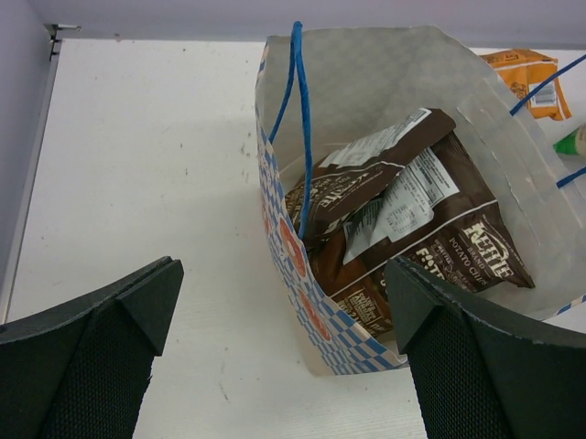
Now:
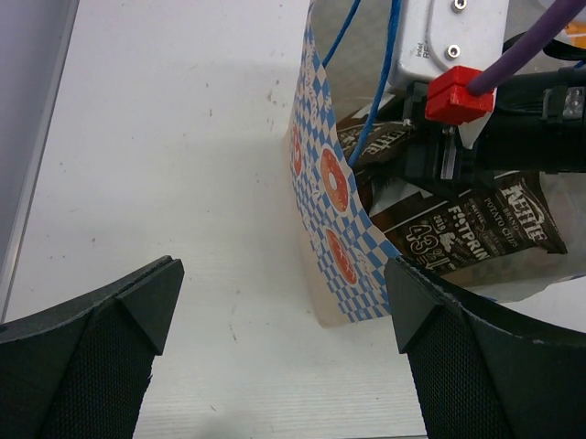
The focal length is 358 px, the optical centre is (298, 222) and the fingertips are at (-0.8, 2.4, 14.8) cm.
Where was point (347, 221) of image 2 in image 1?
[306, 287]
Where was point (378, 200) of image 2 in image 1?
[350, 248]
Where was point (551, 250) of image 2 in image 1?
[519, 284]
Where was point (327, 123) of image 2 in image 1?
[278, 194]
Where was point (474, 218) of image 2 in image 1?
[442, 259]
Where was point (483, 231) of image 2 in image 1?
[452, 272]
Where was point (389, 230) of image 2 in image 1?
[362, 277]
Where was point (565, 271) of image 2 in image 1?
[535, 305]
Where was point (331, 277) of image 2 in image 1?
[311, 332]
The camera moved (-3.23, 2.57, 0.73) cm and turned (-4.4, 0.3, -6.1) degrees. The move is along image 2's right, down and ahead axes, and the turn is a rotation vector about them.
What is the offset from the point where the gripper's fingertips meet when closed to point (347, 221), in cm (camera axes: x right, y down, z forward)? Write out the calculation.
In image 1: (306, 287)
Lens distortion: small
Corrected for the turn = (306, 287) rotated by (4.4, -0.3, 6.1) degrees = (299, 259)
Disparity in x = 299 - 347 = -48 px
Pixels from centre = 299 - 298 = 1 px
Depth = (focal length · move right - pixels from centre · move ahead) / disparity = (358 · (-3.23) - 1 · 0.73) / (-48) = (-1156.34 - 0.73) / (-48) = -1157.07 / (-48) = 24.1 cm
Right of the camera = (x - centre x) · depth / focal length = (347 - 298) · 24.1 / 358 = 3.3 cm
Down from the camera = (y - centre y) · depth / focal length = (221 - 222) · 24.1 / 358 = -0.1 cm
Offset = (right, down, depth) - fingertips = (3.3, -0.1, 24.1) - (-0.8, 2.4, 14.8) = (4.1, -2.5, 9.3) cm
Between the fingers? no
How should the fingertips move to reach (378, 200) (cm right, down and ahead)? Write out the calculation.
In image 1: (350, 248)
Lens distortion: small
Corrected for the turn = (350, 248) rotated by (4.4, -0.3, 6.1) degrees = (346, 226)
Disparity in x = 346 - 378 = -32 px
Pixels from centre = 346 - 298 = 48 px
Depth = (focal length · move right - pixels from centre · move ahead) / disparity = (358 · (-3.23) - 48 · 0.73) / (-32) = (-1156.34 - 35.04) / (-32) = -1191.38 / (-32) = 37.2 cm
Right of the camera = (x - centre x) · depth / focal length = (378 - 298) · 37.2 / 358 = 8.3 cm
Down from the camera = (y - centre y) · depth / focal length = (200 - 222) · 37.2 / 358 = -2.3 cm
Offset = (right, down, depth) - fingertips = (8.3, -2.3, 37.2) - (-0.8, 2.4, 14.8) = (9.1, -4.7, 22.4) cm
Between the fingers? no
